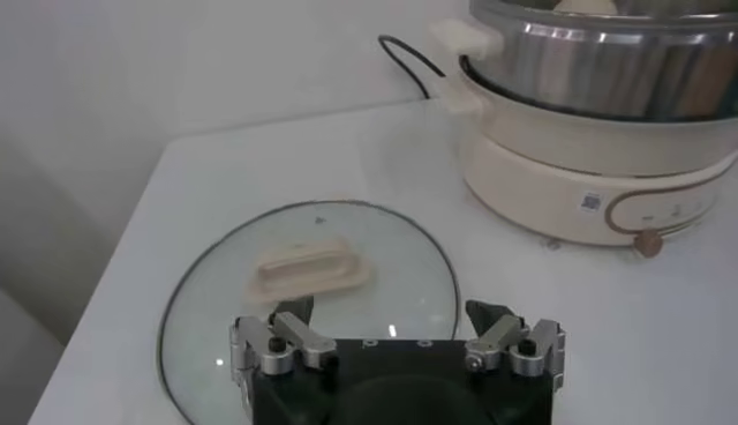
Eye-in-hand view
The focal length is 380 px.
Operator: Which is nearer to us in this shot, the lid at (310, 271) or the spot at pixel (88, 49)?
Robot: lid at (310, 271)
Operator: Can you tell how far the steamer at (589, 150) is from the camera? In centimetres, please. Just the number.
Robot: 32.3
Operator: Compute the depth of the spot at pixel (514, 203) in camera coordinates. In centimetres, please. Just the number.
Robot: 39.8
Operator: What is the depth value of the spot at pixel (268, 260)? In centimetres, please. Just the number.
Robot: 33.4
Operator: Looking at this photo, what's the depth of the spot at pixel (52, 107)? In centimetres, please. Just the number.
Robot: 56.3
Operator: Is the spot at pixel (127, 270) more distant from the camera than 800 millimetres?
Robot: No.
